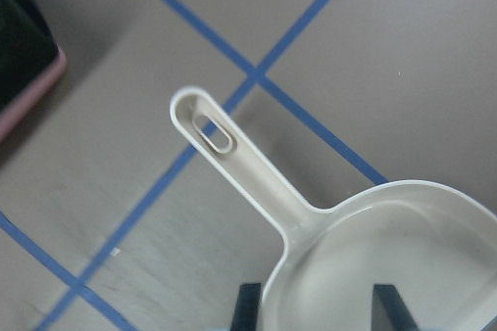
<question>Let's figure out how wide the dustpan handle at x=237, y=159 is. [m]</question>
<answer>Approximately 0.034 m.</answer>
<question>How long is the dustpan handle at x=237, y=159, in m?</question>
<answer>About 0.161 m.</answer>
